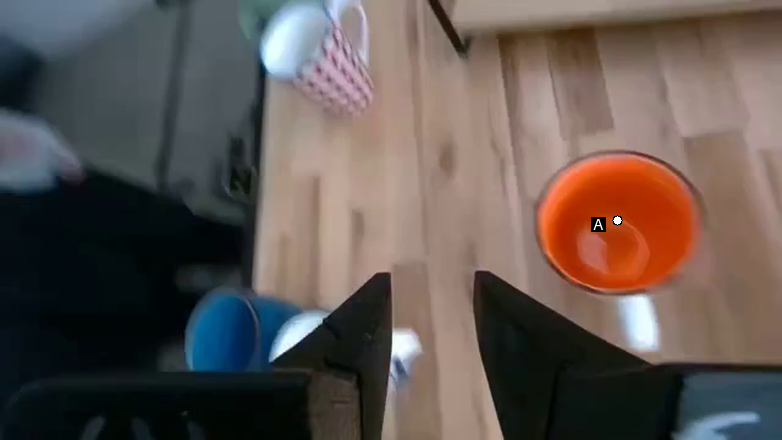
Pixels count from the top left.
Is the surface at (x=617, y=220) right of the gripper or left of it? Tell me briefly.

My answer: right.

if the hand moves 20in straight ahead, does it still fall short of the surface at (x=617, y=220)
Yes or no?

No

